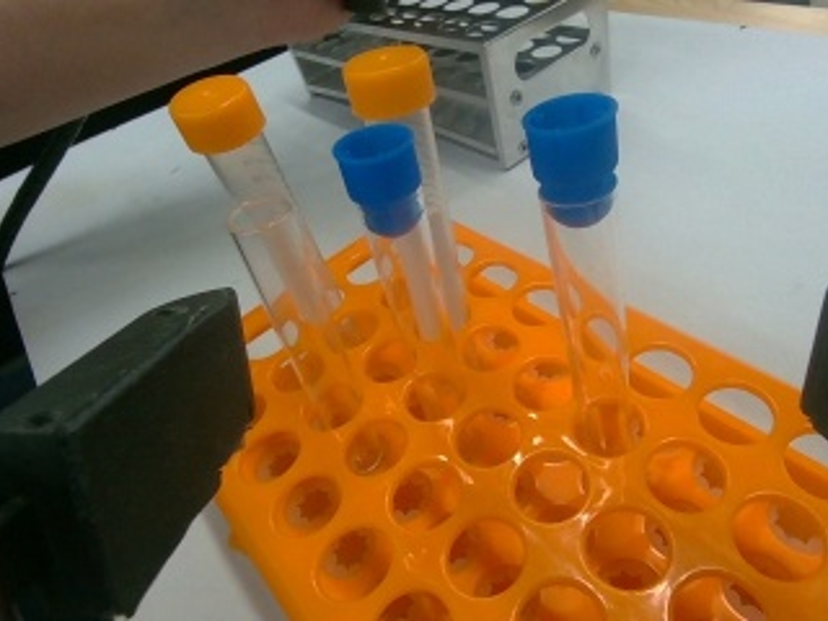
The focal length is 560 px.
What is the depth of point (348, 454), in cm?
15.7
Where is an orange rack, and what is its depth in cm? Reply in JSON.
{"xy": [435, 508], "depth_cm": 15.1}
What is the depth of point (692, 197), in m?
0.283
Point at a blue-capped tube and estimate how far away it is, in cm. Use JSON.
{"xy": [573, 122], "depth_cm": 9.8}
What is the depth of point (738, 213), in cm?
26.8
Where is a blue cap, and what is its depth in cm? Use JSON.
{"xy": [373, 148], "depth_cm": 11.4}
